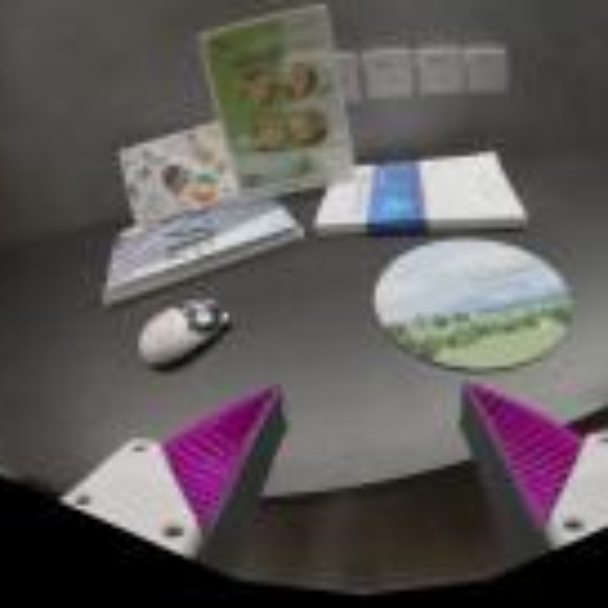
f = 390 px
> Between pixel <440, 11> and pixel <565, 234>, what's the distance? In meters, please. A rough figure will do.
about 0.47m
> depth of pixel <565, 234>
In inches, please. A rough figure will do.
about 17in
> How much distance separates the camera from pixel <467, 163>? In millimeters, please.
about 619mm
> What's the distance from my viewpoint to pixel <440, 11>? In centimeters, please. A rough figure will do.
about 54cm
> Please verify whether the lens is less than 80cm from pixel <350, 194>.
yes
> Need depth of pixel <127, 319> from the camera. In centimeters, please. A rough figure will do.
about 47cm
